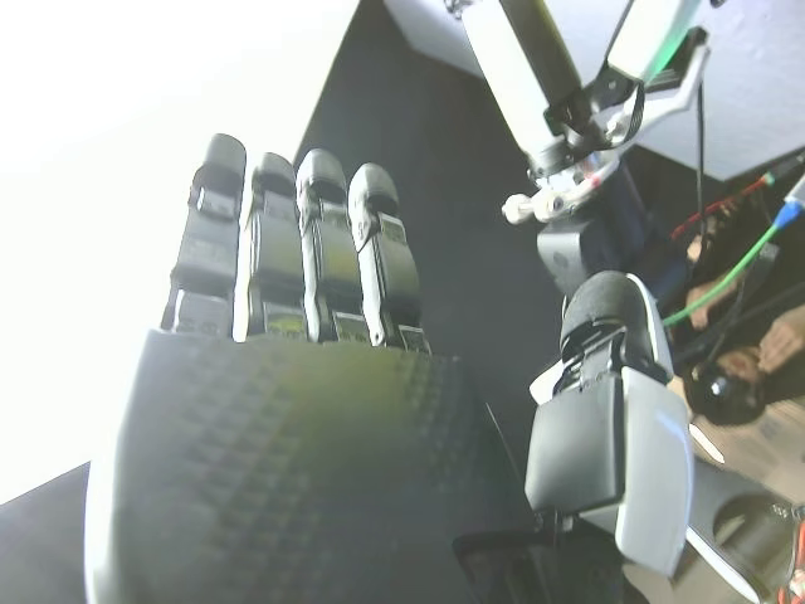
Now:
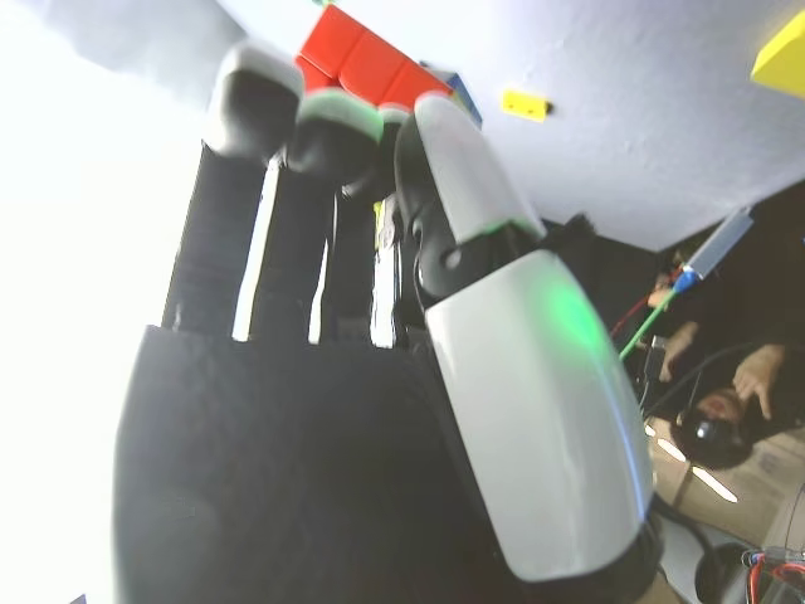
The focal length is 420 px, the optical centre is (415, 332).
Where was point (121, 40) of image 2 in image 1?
out of view
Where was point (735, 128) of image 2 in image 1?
out of view
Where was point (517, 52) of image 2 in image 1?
out of view
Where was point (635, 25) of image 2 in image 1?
out of view
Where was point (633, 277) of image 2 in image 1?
[690, 205]
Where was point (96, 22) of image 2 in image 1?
out of view
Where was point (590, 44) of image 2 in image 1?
out of view
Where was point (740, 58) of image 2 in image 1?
out of view
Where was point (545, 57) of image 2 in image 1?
out of view
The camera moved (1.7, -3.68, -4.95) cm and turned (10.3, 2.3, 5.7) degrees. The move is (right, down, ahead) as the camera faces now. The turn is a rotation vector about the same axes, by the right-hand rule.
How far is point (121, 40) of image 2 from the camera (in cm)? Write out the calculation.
In image 1: out of view, so can't triangulate
Depth by eye ≈ 38.9 cm
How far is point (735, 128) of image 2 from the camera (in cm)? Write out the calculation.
In image 1: out of view, so can't triangulate
Depth by eye ≈ 40.6 cm
